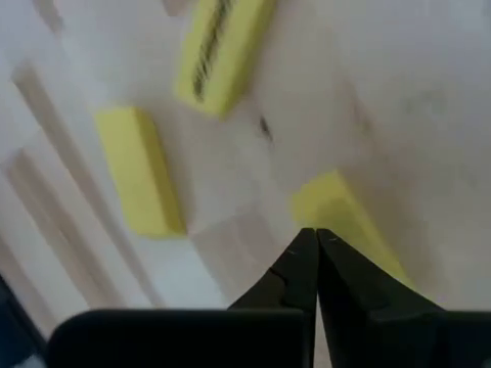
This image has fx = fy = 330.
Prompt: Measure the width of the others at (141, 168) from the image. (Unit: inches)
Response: 0.9 inches

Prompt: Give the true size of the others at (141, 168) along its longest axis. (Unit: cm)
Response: 5.4 centimetres

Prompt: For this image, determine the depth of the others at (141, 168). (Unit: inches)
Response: 5.2 inches

